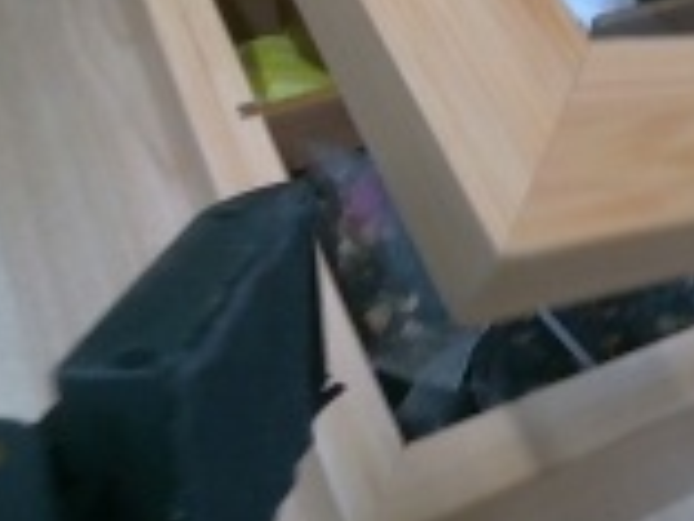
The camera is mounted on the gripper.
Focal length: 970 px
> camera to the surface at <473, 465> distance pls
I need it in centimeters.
14.3 cm
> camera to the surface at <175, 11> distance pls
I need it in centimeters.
18.9 cm
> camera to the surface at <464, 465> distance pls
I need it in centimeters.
14.3 cm
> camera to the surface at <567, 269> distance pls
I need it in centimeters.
10.8 cm
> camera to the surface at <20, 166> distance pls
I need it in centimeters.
26.2 cm
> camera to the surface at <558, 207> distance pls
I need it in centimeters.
10.7 cm
